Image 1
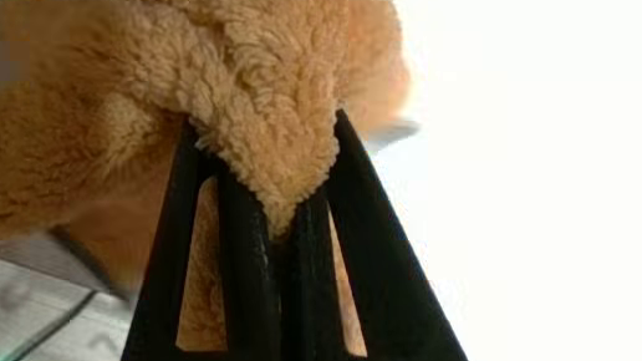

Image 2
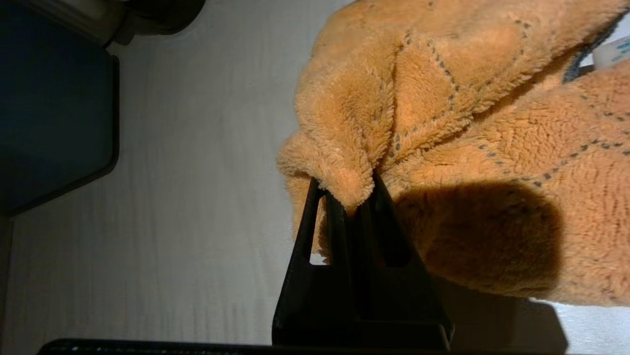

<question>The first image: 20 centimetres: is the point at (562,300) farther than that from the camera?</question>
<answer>yes</answer>
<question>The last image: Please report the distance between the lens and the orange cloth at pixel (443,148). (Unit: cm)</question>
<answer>13 centimetres</answer>
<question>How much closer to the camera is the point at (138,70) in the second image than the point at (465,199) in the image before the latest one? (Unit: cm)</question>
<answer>18 centimetres</answer>
